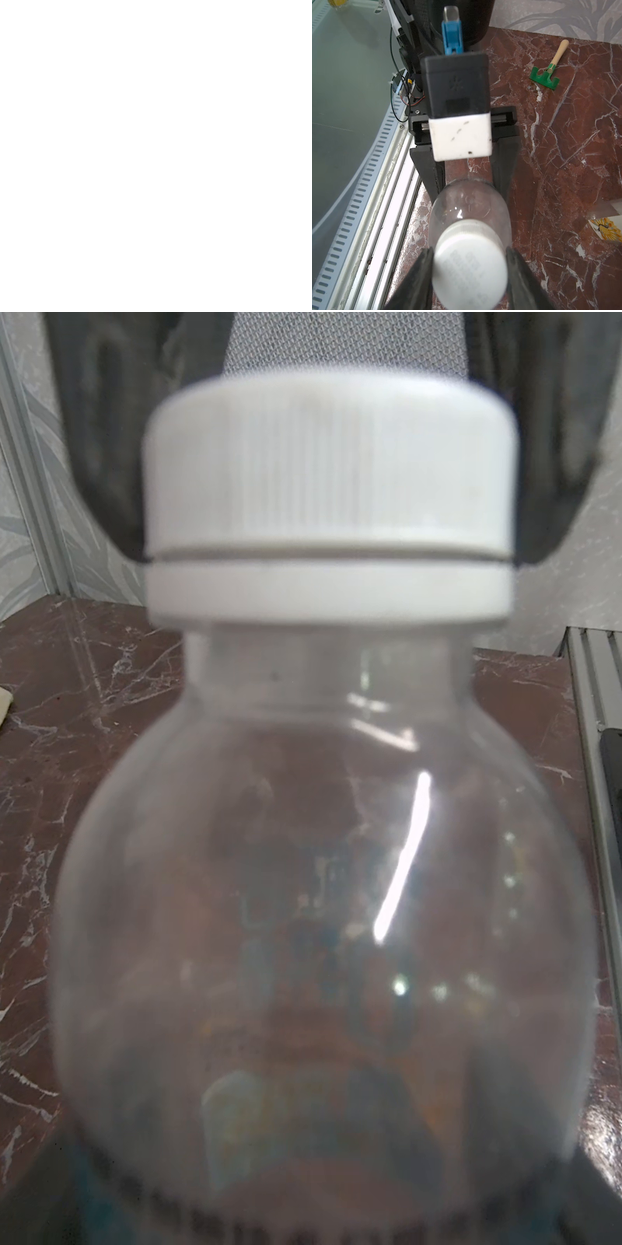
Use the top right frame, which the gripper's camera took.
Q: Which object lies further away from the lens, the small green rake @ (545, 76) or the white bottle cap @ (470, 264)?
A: My answer is the small green rake.
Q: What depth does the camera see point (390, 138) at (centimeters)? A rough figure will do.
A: I'd say 42 cm.
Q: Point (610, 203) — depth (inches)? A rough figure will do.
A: 12 in from the camera.
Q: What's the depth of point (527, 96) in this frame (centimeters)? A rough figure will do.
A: About 46 cm.
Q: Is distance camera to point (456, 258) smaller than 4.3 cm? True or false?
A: false
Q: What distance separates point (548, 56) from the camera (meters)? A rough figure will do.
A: Roughly 0.50 m.
